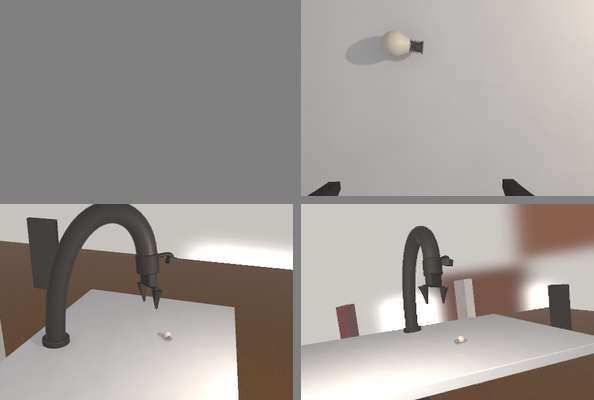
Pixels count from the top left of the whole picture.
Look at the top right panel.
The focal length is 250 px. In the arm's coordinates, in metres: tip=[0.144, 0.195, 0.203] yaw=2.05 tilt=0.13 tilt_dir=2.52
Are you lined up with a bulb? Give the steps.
Bulb: pixel (399, 44)
Where the gripper would land: (414, 119)
Gap right in the picture: about -0.013 m
Gap up in the picture: about 0.081 m
Picture right, in the arm's axes = (cos(yaw), sin(yaw)) = (cos(2.05), sin(2.05)) = (-0.461, 0.887)
Picture up, in the arm's axes = (-sin(yaw), cos(yaw)) = (-0.887, -0.461)
Move = gap right * picture right + gap up * picture up = -0.013 * (-0.461, 0.887) + 0.081 * (-0.887, -0.461) = (-0.066, -0.049) m
New position = tip + move = (0.144, 0.195) + (-0.066, -0.049) = (0.078, 0.146) m
Distance to move = sqrt((-0.066)^2 + (-0.049)^2) = 0.082 m
Lined up (within 0.02 m)? 0.082 >= 0.02, so no
